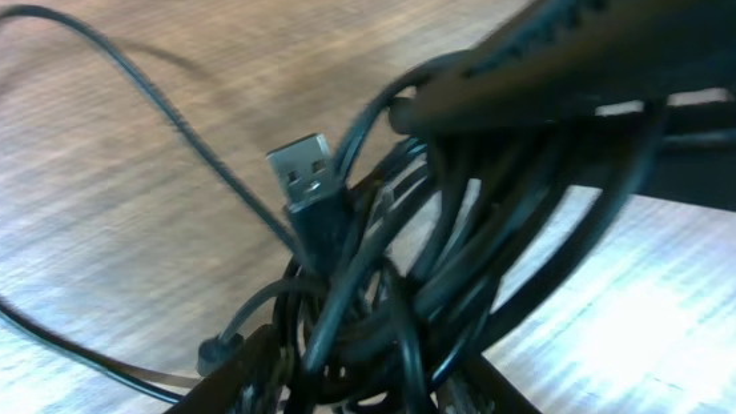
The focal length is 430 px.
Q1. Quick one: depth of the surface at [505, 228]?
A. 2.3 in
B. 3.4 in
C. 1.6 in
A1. B.

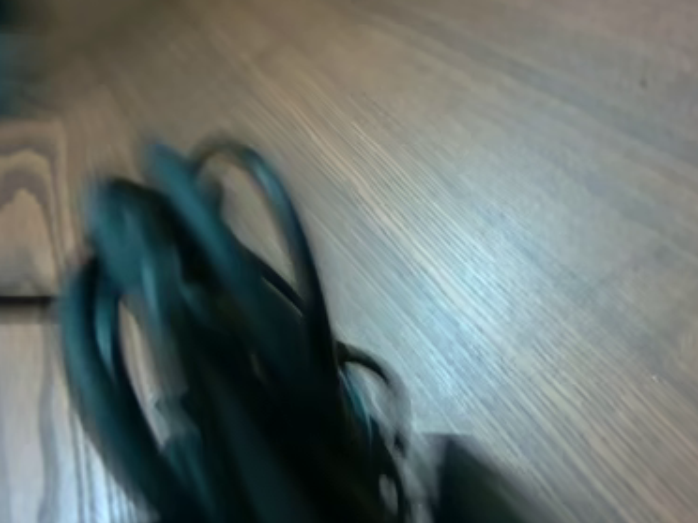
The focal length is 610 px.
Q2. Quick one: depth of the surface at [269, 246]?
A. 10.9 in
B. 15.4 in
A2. B.

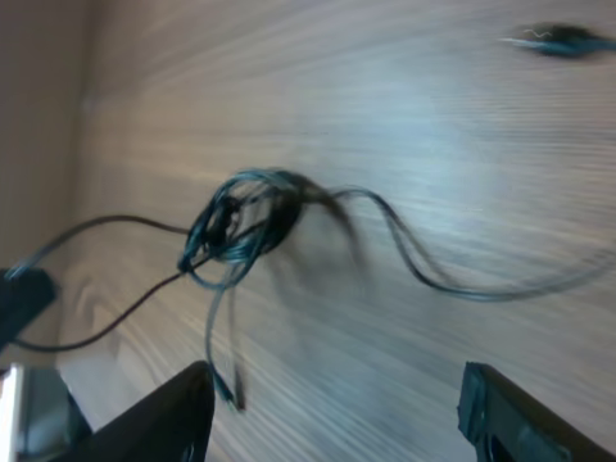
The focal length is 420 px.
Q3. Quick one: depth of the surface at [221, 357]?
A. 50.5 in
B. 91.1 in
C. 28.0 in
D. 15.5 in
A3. D.

